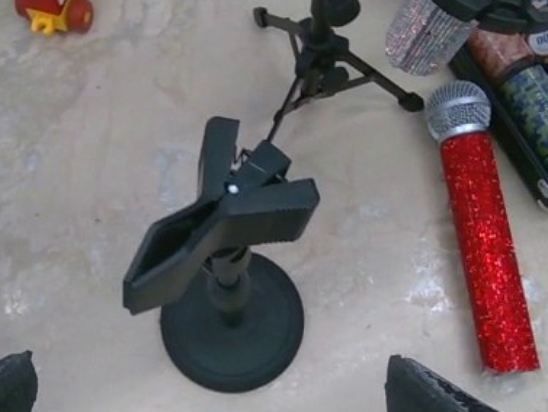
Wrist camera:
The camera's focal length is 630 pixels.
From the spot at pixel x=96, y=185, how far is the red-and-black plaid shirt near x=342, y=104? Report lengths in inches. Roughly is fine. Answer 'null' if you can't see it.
null
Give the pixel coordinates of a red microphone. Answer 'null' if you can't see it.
x=484, y=252
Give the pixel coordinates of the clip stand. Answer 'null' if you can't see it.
x=228, y=332
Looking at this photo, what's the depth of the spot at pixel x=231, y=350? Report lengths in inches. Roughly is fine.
Roughly 18 inches.
